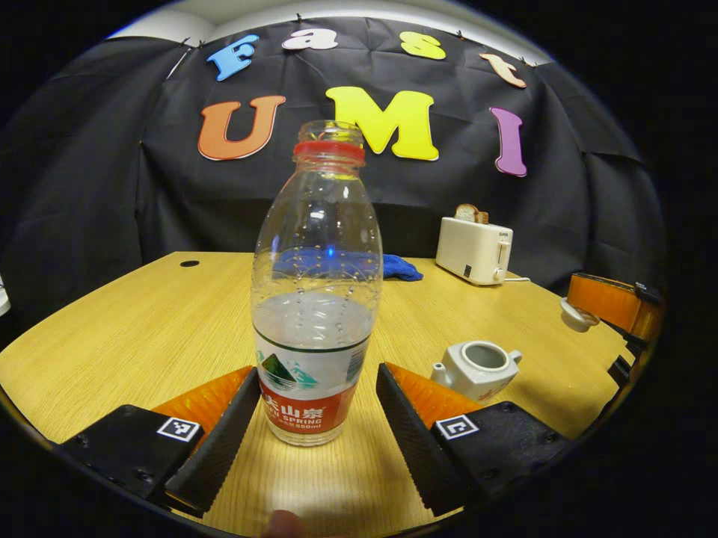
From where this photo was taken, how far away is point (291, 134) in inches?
Approx. 23.0 inches.
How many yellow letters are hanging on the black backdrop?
Two yellow letters.
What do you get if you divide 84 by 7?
It's 12.
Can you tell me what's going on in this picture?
A gripper is positioned around a clear plastic bottle on a wooden table, with household items behind it and colorful letters on a black backdrop.
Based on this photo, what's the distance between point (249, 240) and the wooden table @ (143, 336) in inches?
Approx. 19.9 inches.
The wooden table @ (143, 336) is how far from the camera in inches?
Approx. 7.9 inches.
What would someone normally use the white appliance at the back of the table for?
It is a toaster, used for browning slices of bread.
